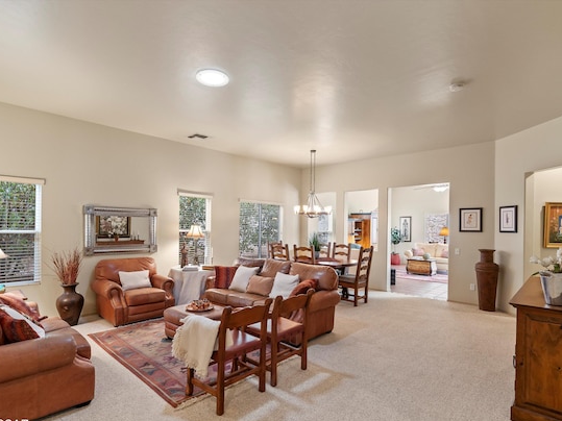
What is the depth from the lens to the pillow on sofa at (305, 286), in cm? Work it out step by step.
Edges: (291, 292), (317, 283)
Actual size parallel to the image plane ≈ 35.9 cm
Size in the image = √((317 - 291)² + (292 - 283)²) = 28 px
Focal length ≈ 320 px
Distance from the camera = focal length × actual size / size in the image = 320 × 35.9 / 28 = 410.3 cm
